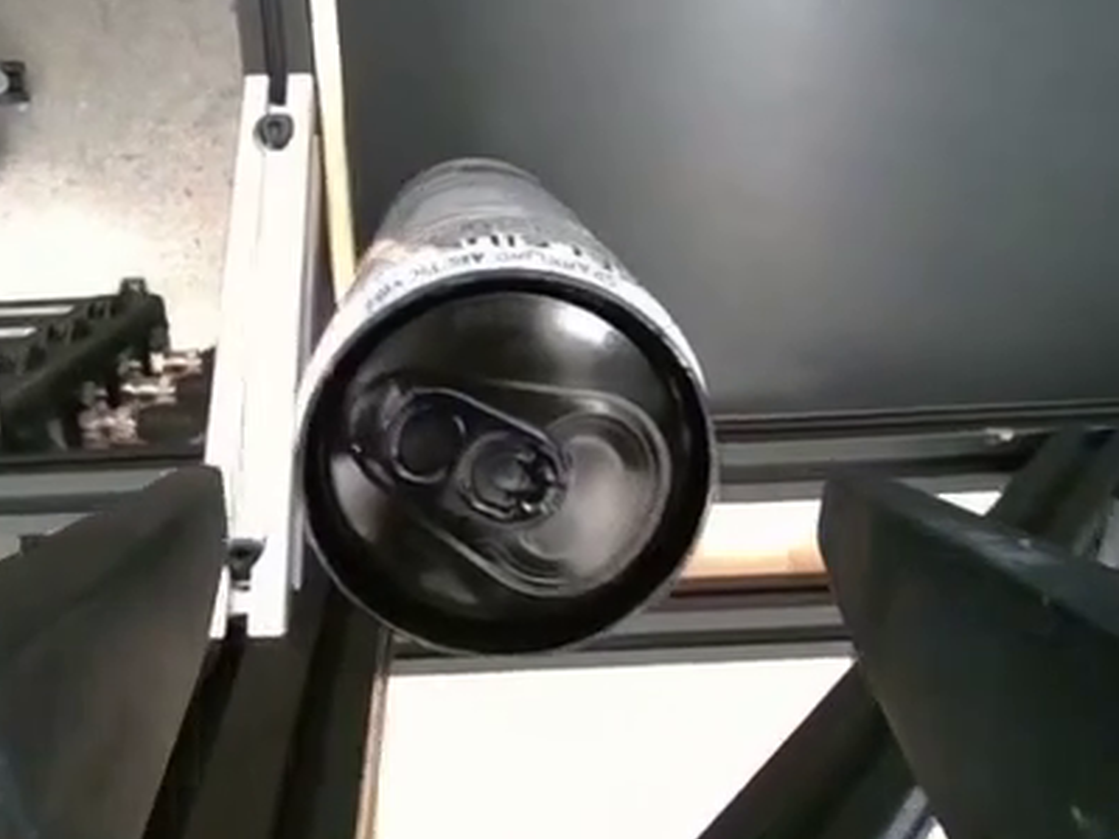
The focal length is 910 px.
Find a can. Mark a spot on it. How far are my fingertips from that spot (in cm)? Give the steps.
Where the fingertips would meet: pixel (528, 506), depth ≈ 10.9 cm
Can: pixel (509, 455), depth ≈ 11.3 cm
Forward = object depth - fingertip depth = 11.3 - 10.9 = 0.4 cm
Right of the fingertips ≈ -0.2 cm
Down from the fingertips ≈ -0.6 cm
Distance = √(forward² + right² + down²) = √(0.4² + (-0.2)² + (-0.6)²) = 0.7 cm
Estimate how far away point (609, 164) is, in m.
0.256
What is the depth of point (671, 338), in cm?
10.7
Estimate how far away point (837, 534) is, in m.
0.101
